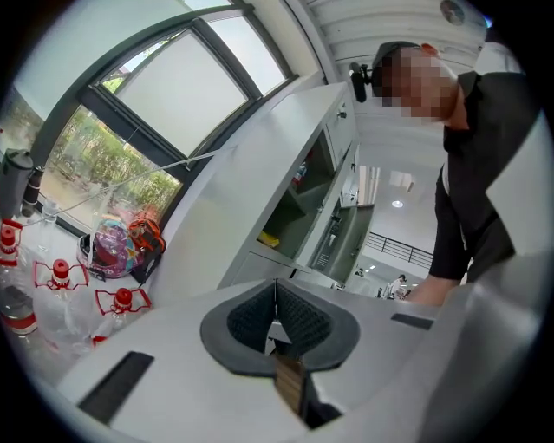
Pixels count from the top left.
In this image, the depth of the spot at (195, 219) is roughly 18.0 inches.
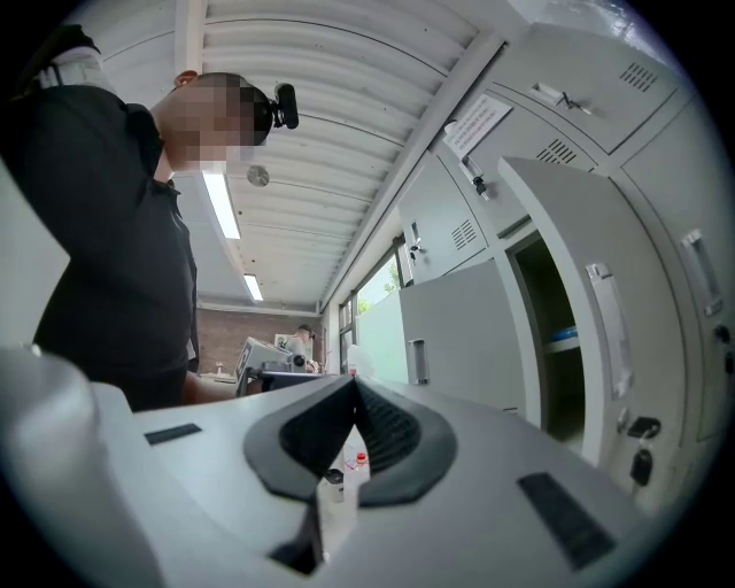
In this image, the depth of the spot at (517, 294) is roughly 10.9 inches.
